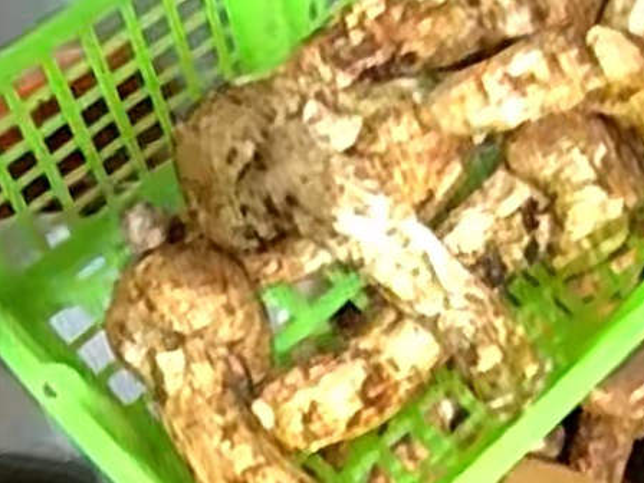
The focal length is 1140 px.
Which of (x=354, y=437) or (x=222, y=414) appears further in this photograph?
(x=354, y=437)

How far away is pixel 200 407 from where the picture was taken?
1.252 ft

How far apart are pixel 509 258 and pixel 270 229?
9.1 centimetres

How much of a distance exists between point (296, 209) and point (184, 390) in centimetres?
7.4

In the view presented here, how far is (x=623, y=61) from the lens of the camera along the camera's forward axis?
413 mm

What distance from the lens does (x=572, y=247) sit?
1.395ft

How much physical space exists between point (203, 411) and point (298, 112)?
11.0 centimetres

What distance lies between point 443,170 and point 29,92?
0.152 metres

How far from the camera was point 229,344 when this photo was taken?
39.2cm

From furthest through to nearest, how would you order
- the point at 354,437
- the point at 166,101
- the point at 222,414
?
the point at 166,101
the point at 354,437
the point at 222,414

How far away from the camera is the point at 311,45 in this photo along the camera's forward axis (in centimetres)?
47.3

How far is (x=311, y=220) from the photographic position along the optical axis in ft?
1.310

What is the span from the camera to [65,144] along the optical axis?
0.434m

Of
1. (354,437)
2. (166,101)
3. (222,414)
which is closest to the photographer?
(222,414)

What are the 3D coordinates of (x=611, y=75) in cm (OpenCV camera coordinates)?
(10.4, -5.9, 41.1)

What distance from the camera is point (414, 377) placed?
417 millimetres

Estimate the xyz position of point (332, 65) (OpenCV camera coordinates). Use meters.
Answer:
(0.004, -0.071, 0.468)

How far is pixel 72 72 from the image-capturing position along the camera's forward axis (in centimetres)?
41.3

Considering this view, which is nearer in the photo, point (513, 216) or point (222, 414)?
point (222, 414)

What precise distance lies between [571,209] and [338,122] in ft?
0.298

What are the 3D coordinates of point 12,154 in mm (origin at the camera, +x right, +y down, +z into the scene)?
(-111, -31, 414)

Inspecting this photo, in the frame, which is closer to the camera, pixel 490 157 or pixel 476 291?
pixel 476 291

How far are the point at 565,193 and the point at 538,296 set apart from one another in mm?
54
